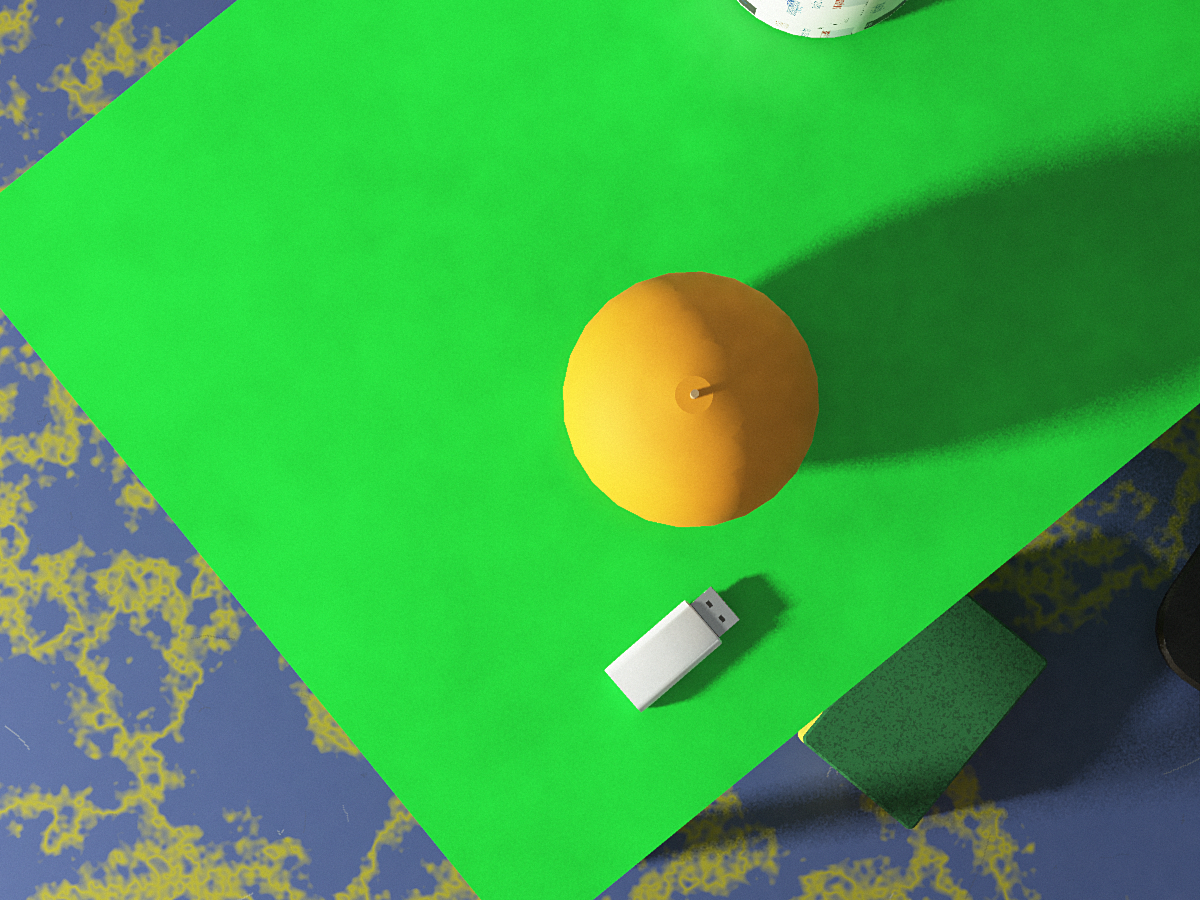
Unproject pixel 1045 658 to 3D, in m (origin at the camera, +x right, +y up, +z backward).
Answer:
(0.180, -0.084, -1.311)

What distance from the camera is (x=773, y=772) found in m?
1.346

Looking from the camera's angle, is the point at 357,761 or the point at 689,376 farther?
the point at 357,761

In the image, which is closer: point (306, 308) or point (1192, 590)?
point (306, 308)

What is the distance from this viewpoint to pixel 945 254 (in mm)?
1050

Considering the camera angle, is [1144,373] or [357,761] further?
[357,761]

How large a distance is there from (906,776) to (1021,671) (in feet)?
0.206

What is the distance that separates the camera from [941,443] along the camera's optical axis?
104.8cm

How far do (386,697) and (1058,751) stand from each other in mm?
399

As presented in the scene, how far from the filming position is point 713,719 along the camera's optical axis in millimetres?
1046

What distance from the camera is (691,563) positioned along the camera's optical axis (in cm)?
104.7

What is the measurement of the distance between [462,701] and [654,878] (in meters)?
0.321

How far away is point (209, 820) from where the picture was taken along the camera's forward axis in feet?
4.414

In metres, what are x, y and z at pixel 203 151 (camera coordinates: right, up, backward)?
(-0.128, 0.097, -1.051)

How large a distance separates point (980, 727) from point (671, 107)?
0.365 m

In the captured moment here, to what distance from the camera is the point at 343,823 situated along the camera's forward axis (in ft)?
4.414

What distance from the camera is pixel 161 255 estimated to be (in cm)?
105.0
